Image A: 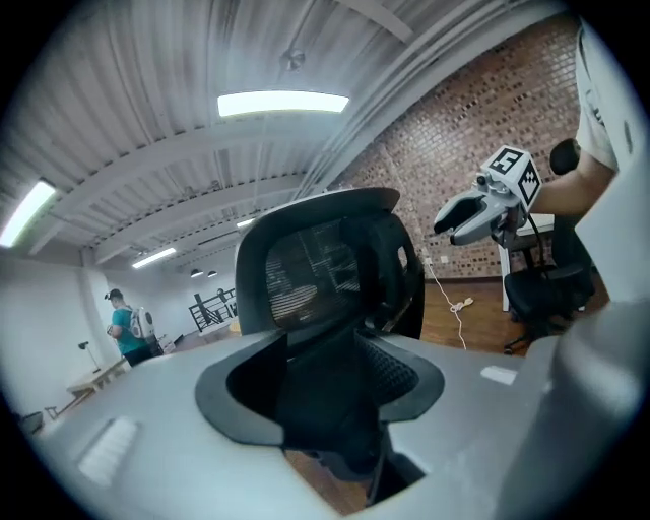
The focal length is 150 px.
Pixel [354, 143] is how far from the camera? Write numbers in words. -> Eight feet.
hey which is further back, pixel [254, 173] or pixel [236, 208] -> Pixel [236, 208].
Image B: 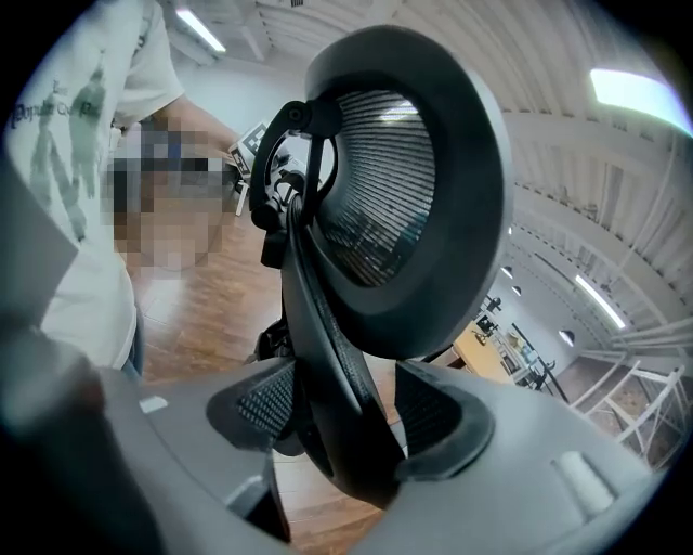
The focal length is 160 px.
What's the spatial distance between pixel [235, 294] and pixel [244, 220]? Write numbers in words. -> Five feet.
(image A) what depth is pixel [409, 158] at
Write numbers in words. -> Six feet.
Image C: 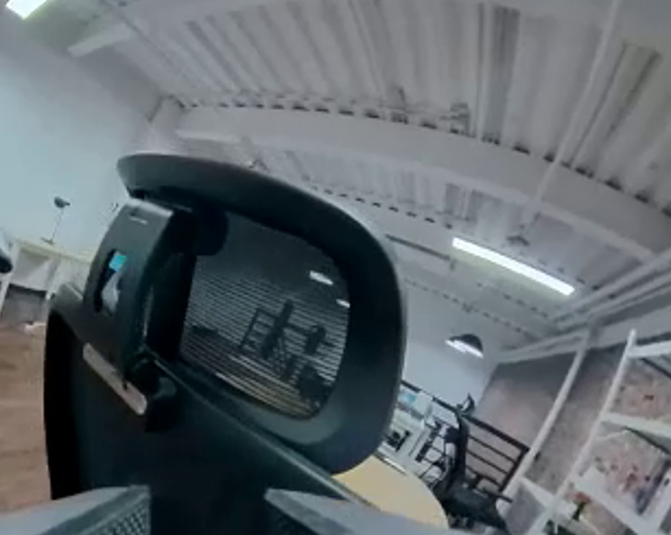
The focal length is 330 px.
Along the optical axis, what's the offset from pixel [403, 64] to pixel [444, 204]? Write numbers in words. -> Six feet.
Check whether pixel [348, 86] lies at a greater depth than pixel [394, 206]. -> No.
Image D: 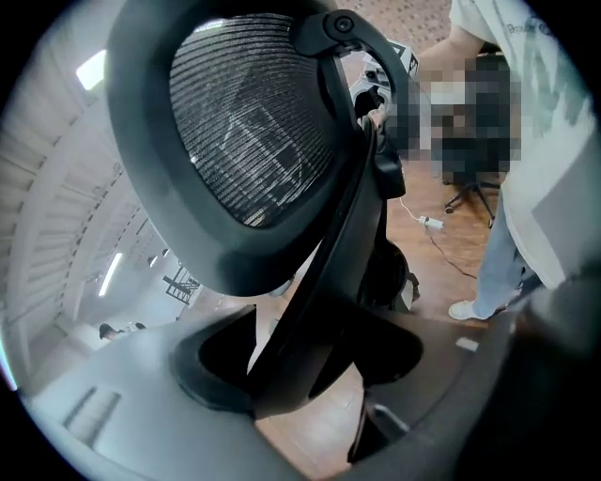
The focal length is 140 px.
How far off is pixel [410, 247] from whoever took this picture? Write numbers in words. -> Three feet.
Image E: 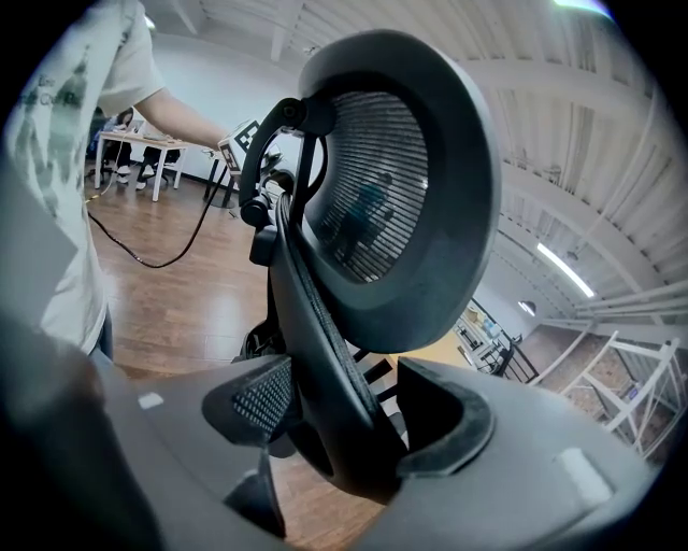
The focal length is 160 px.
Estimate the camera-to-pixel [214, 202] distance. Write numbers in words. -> Seven feet.
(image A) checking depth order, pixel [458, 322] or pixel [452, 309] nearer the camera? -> Pixel [458, 322].
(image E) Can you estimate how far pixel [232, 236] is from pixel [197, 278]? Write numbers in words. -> Three feet.
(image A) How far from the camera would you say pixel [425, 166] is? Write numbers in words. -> Five feet.
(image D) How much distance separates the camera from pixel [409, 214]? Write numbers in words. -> Four feet.
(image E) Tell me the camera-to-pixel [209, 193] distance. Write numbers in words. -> Seven feet.
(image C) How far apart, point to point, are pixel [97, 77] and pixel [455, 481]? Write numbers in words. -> Seventeen feet.
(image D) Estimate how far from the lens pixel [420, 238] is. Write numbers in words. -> Three feet.
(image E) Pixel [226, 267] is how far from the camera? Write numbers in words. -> Five feet.
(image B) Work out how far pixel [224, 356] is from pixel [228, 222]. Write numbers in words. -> Six feet.
